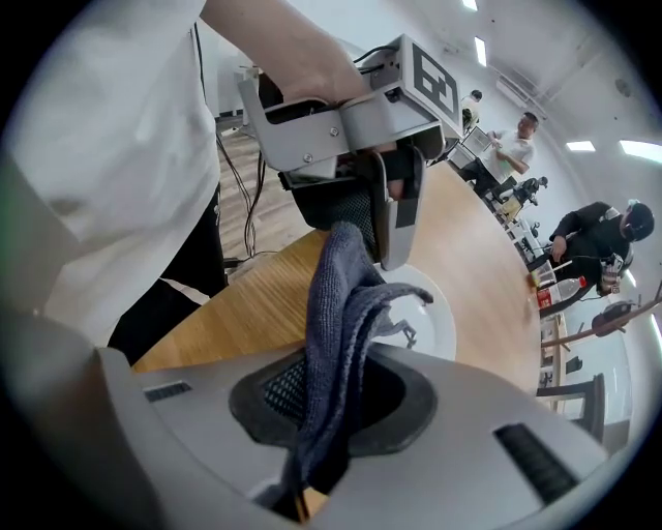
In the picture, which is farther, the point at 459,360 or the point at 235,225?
the point at 235,225

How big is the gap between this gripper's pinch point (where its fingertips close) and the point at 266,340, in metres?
0.049

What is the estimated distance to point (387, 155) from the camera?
9.3 cm

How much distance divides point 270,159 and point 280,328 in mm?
123

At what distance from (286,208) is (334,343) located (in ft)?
4.080

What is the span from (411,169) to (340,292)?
0.100m

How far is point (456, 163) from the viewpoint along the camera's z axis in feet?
9.861

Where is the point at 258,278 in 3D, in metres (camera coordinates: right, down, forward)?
(-0.069, 0.014, 0.131)

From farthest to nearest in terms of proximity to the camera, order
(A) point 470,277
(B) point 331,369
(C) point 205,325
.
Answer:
1. (A) point 470,277
2. (C) point 205,325
3. (B) point 331,369

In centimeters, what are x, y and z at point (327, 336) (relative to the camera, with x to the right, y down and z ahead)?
(-0.4, 3.8, 7.6)

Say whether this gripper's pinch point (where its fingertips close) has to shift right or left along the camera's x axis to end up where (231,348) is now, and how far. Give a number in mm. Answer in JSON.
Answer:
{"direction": "left", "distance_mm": 75}

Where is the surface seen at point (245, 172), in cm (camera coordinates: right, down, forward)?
(-82.7, -84.4, 121.3)

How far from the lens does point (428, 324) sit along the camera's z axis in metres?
0.161

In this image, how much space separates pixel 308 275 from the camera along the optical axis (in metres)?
0.146

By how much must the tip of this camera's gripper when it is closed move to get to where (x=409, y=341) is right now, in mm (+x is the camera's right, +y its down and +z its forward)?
(86, 30, 43)

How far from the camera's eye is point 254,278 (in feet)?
0.426

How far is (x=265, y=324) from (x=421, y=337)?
0.527 feet

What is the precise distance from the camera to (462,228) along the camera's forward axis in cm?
30.4

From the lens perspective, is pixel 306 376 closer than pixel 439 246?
Yes

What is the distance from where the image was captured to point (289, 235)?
3.512 ft

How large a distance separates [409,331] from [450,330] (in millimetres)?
65

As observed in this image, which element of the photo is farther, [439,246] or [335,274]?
[439,246]

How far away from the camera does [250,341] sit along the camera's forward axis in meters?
0.109

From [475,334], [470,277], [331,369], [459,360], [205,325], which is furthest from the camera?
[470,277]

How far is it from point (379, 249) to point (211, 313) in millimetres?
157

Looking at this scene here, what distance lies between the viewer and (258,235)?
100.2 cm

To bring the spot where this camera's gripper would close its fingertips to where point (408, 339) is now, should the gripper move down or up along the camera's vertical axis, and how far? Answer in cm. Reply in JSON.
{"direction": "down", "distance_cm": 2.7}
